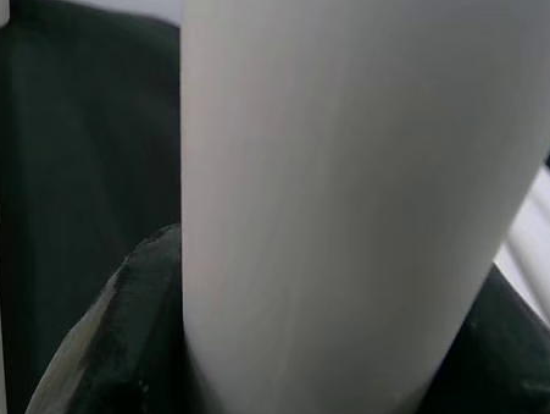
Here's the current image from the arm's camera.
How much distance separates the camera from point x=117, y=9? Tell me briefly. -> Along the camera's viewing axis, point x=117, y=9 is 393 mm out.
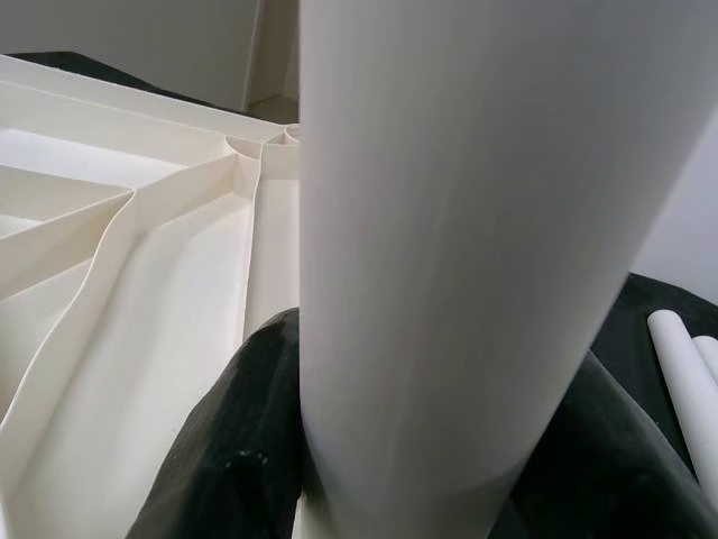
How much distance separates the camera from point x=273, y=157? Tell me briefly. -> Along the camera's viewing axis, point x=273, y=157 is 302 mm out.
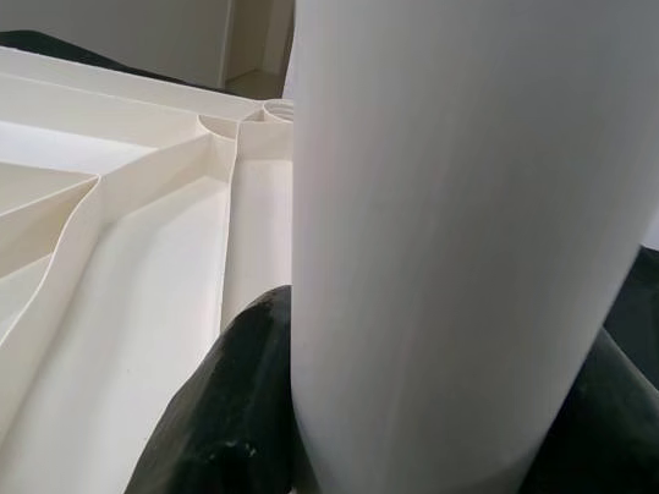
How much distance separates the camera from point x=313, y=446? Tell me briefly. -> Along the camera's viewing axis, point x=313, y=446 is 64 mm out.
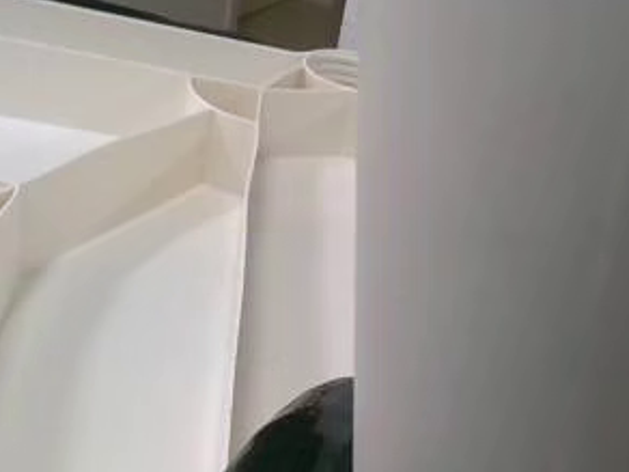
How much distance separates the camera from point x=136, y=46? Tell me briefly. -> Along the camera's viewing axis, point x=136, y=46 is 351 mm out.
